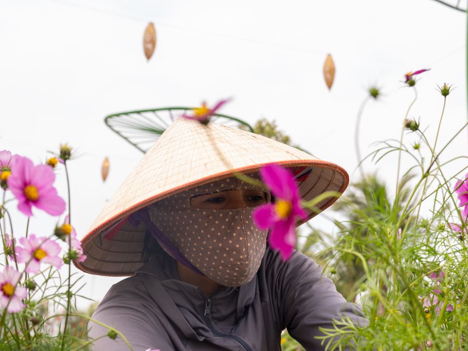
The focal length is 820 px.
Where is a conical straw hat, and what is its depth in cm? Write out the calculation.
Pixel: (184, 173)
Edges: (82, 239), (333, 162)
Span in the image = sqrt((333 - 82)^2 + (239 - 162)^2) = 263 px
Actual span ≈ 37.1 cm
Distance from the camera = focal length * actual span / span in the image = 820 * 37.1 / 263 = 115.7 cm
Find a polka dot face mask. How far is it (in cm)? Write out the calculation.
Pixel: (213, 233)
Edges: (165, 198), (258, 266)
Span in the image = sqrt((258 - 165)^2 + (266 - 198)^2) = 115 px
Actual span ≈ 16.5 cm
Distance from the camera = focal length * actual span / span in the image = 820 * 16.5 / 115 = 117.7 cm
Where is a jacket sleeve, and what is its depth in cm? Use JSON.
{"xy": [321, 315], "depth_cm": 125.5}
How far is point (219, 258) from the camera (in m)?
1.174
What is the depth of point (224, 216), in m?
1.154
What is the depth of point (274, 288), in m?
1.335
